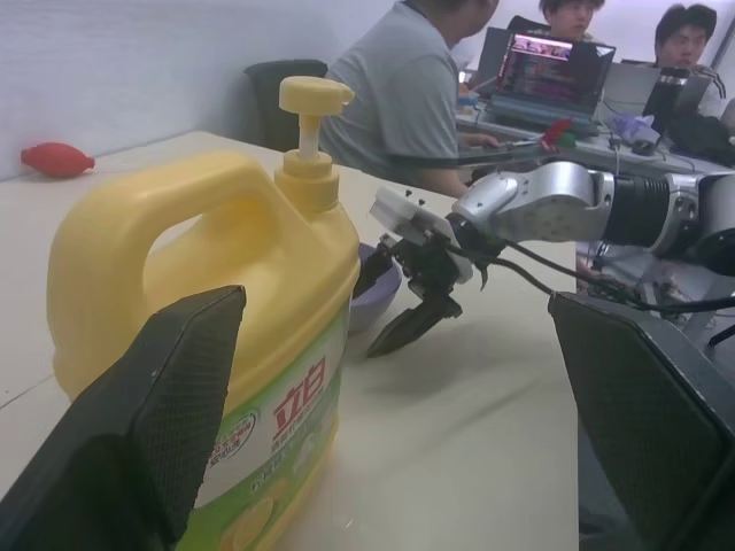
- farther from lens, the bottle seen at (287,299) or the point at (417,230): point at (417,230)
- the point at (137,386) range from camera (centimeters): 6.1
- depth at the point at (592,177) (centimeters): 35.9
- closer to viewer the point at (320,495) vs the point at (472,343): point at (320,495)
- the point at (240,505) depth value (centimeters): 18.6
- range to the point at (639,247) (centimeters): 36.7
